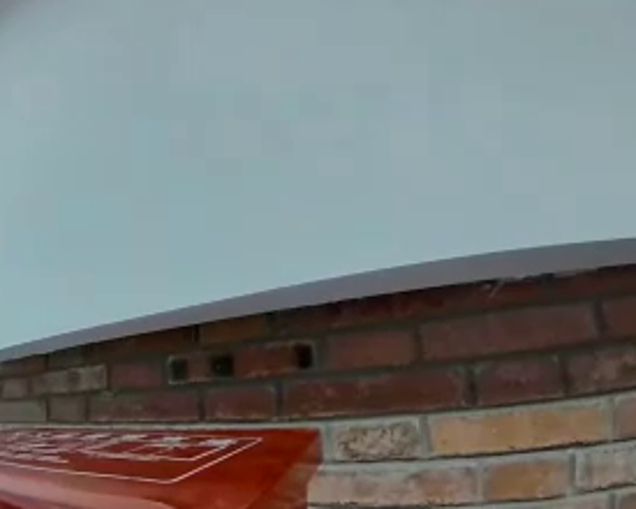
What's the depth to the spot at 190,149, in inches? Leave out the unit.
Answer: 17.9
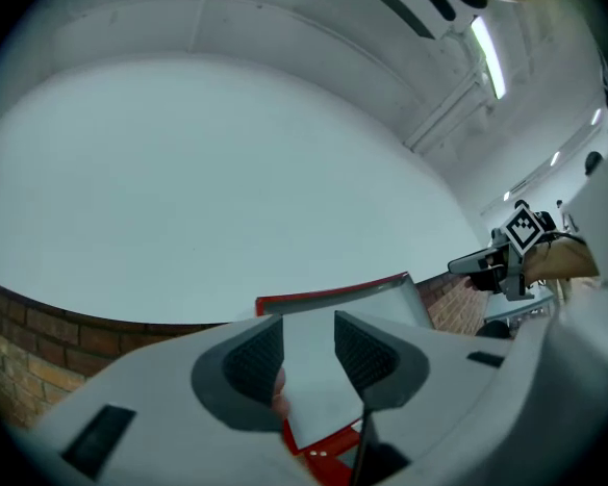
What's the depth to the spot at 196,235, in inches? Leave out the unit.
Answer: 8.4
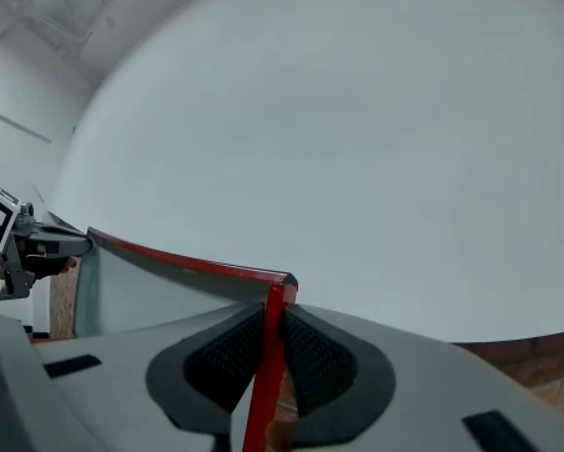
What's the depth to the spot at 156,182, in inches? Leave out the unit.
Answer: 10.0
